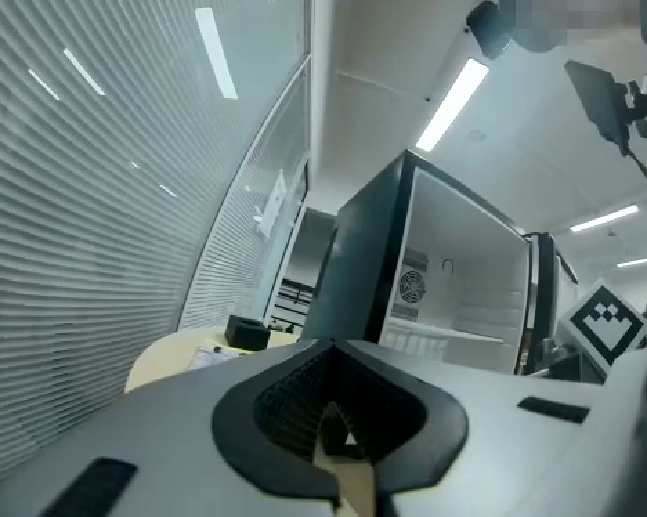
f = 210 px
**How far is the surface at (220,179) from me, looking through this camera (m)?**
About 0.800m.

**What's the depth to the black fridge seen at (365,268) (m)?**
About 0.314m.

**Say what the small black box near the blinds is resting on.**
The small black box is on a pale, round-edged table.

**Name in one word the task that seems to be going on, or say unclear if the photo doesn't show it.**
Unclear

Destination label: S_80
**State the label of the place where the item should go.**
The item should go to S_80.

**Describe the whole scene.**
A black gripper points into an indoor room with bright ceiling lights and a large wall of horizontal blinds on the left. A dark cabinet with an open front and a white interior stands in the middle, with a fan grille visible inside. A pale table sits by the blinds, and a black-and-white patterned marker is at the right.

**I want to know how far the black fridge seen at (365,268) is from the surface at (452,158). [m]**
About 3.460m.

